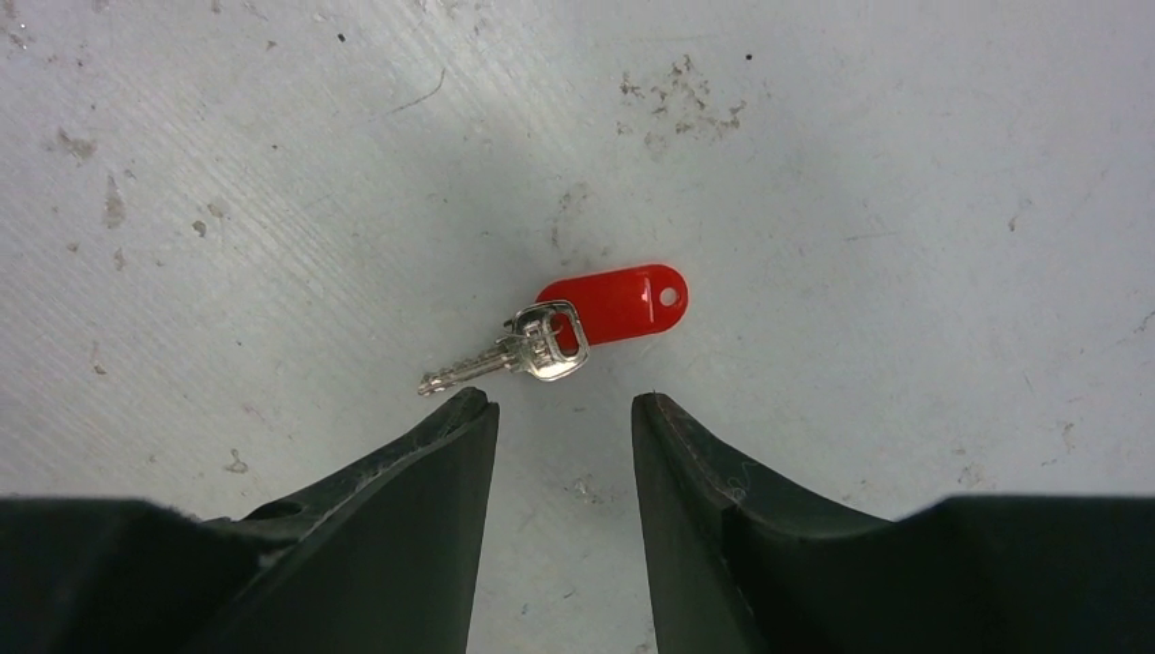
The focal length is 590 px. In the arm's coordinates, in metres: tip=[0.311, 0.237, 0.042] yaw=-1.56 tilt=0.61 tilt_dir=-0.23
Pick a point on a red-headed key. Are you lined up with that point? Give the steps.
Red-headed key: at (631, 300)
Where the gripper would land, going straight down: (543, 354)
Error right in the image: about 0.027 m
Error up in the image: about 0.016 m
Image right, in the arm's axes = (cos(yaw), sin(yaw)) = (cos(-1.56), sin(-1.56)) = (0.011, -1.000)
Image up, in the arm's axes = (-sin(yaw), cos(yaw)) = (1.000, 0.011)
Move = error right * image right + error up * image up = 0.027 * (0.011, -1.000) + 0.016 * (1.000, 0.011) = (0.016, -0.027) m
Target = tip + move = (0.311, 0.237) + (0.016, -0.027) = (0.327, 0.210) m
Distance to move = sqrt(0.016^2 + (-0.027)^2) = 0.031 m
Lined up (within 0.02 m)? 0.031 >= 0.02, so no
